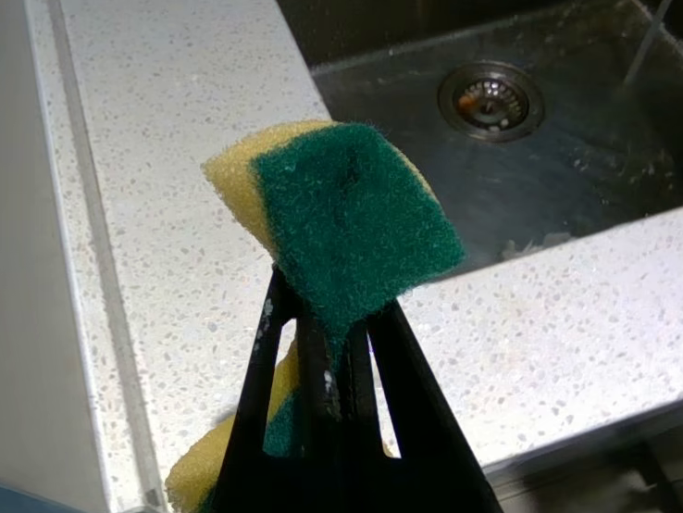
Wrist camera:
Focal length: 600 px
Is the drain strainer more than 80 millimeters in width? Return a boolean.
True
